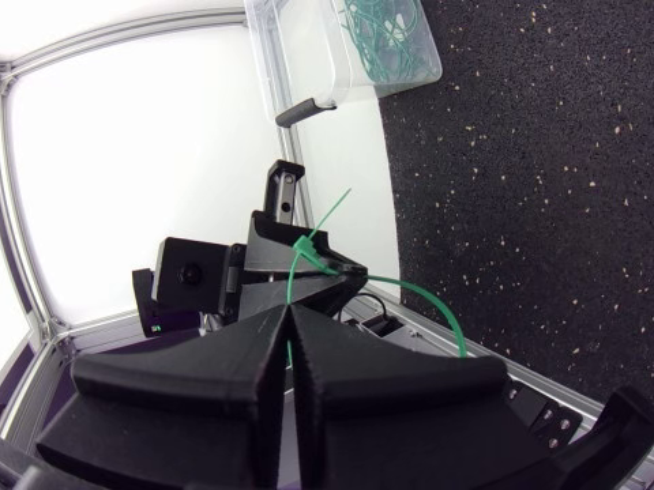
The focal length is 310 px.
Operator: The spot at (417,67) or the spot at (156,221): which one is farther away from the camera? Return JSON.
Robot: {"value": "spot at (156,221)"}
Operator: Tell me how far into the scene the spot at (120,36) sits, measured from the camera. [centimetres] Return JSON.
Robot: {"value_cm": 48.2}
Operator: Is the distance from the camera to the spot at (115,283) greater than the distance to the spot at (169,267)? Return JSON.
Robot: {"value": true}
Operator: Checking: how far is the spot at (326,147) from the spot at (115,283), in centimetres? Return JSON.
Robot: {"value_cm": 61.2}
Operator: which is nearer, the spot at (326,147) or the spot at (141,296)
Return JSON.
Robot: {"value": "spot at (141,296)"}
